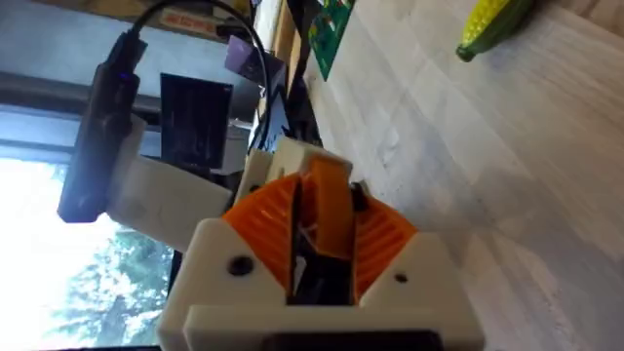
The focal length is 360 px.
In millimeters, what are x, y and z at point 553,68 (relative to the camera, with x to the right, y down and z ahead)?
(159, -68, 239)

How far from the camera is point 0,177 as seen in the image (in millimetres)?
3253

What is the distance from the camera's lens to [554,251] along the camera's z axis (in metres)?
0.22

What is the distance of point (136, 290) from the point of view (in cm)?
352.3

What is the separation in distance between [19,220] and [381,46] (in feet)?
13.62

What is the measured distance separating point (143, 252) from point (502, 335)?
403.8cm

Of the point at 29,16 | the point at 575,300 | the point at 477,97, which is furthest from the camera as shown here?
the point at 29,16

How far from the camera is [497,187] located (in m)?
0.27

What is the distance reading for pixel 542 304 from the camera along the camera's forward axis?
226 millimetres

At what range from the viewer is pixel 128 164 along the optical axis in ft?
0.92

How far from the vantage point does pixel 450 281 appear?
0.14 meters

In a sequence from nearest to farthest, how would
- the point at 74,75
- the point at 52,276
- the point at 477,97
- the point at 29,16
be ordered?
the point at 477,97 → the point at 29,16 → the point at 74,75 → the point at 52,276

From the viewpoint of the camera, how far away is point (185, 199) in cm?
27.9

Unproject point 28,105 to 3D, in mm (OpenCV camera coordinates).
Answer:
(-2273, -510, 2816)

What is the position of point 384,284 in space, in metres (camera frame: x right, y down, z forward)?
(0.026, 0.043, 0.134)

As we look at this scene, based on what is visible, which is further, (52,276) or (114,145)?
(52,276)

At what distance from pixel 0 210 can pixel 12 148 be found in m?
0.83

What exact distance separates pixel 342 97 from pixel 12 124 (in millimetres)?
3315

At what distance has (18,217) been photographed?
3371 millimetres

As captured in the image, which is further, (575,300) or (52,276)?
(52,276)

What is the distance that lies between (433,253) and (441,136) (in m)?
0.21

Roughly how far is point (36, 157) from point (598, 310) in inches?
147.70

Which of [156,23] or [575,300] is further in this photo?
[156,23]
